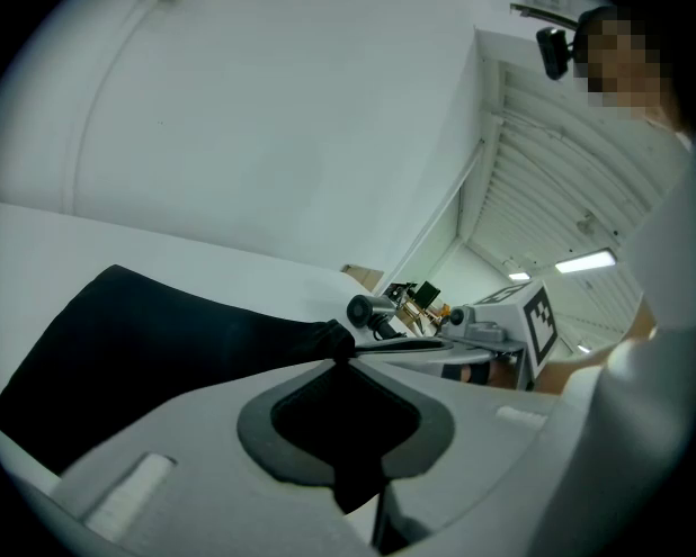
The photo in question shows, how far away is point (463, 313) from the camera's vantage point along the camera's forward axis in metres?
0.151

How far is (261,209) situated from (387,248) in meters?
0.979

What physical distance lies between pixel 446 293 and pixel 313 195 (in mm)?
4411

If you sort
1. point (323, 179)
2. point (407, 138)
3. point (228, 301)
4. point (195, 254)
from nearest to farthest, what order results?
point (228, 301) < point (195, 254) < point (323, 179) < point (407, 138)

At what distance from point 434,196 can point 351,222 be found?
91.7 centimetres

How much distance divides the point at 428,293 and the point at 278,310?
3592 millimetres

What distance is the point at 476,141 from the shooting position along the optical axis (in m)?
1.148

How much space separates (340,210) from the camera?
68.8 cm

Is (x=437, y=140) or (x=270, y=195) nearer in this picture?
(x=270, y=195)

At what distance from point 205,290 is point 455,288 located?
478.6 cm

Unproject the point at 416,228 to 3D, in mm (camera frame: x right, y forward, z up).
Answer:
(600, 1407, 435)

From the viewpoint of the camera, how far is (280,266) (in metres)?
0.446

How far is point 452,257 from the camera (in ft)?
13.354

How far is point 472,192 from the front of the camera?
2.154 meters

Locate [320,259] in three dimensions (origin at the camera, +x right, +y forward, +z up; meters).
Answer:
(-0.133, 0.807, 0.093)

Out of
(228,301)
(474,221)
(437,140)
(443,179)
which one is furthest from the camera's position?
(474,221)

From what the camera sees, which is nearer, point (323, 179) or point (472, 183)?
point (323, 179)

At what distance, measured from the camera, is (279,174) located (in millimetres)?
422

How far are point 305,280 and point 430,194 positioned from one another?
48.68 inches

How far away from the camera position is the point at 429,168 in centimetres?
91.8

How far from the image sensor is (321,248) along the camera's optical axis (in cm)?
76.4

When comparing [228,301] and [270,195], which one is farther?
[270,195]

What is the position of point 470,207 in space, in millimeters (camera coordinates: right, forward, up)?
(2225, 2583, 1280)
